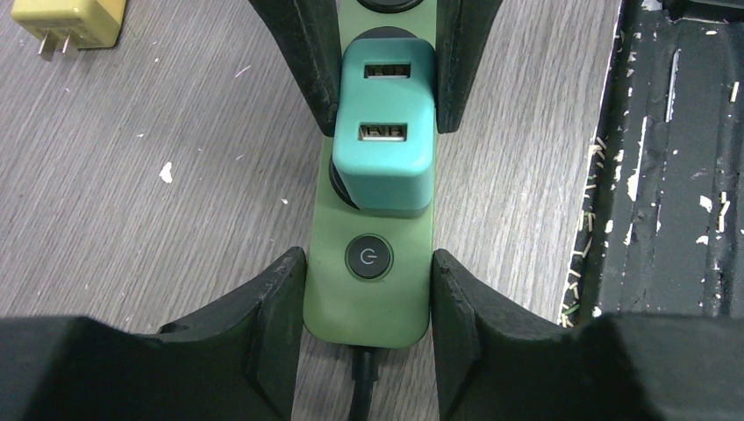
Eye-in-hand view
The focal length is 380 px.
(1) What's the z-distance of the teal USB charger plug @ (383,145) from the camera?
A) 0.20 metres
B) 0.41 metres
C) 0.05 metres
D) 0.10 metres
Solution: D)
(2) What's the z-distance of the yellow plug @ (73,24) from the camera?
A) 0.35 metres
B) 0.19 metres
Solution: B)
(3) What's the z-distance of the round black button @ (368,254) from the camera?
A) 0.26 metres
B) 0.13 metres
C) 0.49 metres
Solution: B)
